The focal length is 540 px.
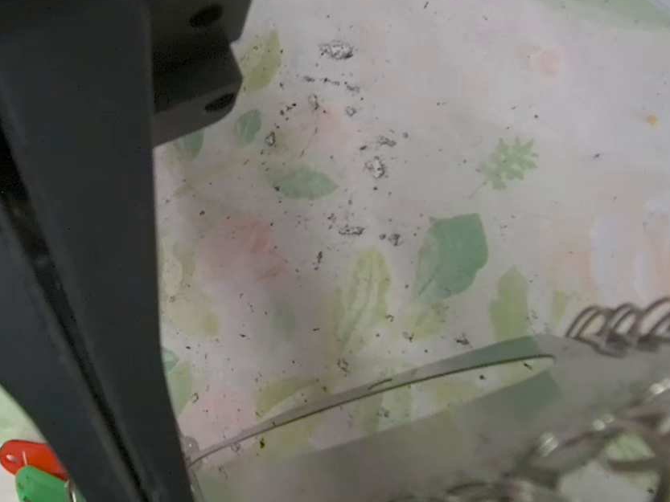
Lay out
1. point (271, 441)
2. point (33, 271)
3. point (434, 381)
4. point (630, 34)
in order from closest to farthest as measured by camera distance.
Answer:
point (33, 271) → point (271, 441) → point (434, 381) → point (630, 34)

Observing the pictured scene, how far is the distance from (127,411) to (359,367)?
19.7 cm

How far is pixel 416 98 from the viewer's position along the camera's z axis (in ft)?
1.06

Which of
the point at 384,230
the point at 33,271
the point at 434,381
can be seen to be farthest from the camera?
the point at 384,230

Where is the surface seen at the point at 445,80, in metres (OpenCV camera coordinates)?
(0.054, -0.085, 0.332)

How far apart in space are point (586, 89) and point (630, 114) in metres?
0.03

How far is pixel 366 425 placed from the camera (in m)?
0.25

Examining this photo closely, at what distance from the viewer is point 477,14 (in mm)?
353

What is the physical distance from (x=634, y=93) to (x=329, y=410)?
23.9cm

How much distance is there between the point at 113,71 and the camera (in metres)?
0.06

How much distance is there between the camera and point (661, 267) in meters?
0.32

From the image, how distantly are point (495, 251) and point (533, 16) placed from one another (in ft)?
0.47

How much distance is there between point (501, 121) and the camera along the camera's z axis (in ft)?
1.08

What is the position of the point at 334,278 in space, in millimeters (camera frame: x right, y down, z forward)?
(-3, 14, 274)

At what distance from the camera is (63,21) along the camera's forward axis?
0.06 metres

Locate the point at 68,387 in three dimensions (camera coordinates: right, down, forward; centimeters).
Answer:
(-3.6, 1.7, 6.6)

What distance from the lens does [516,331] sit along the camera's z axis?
11.33 inches

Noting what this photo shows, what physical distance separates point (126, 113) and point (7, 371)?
3.5 cm

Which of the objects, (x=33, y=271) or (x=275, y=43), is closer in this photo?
(x=33, y=271)

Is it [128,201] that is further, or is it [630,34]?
[630,34]

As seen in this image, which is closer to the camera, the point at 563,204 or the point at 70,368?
the point at 70,368

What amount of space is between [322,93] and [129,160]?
0.25 meters

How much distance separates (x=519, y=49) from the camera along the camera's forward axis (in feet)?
1.15
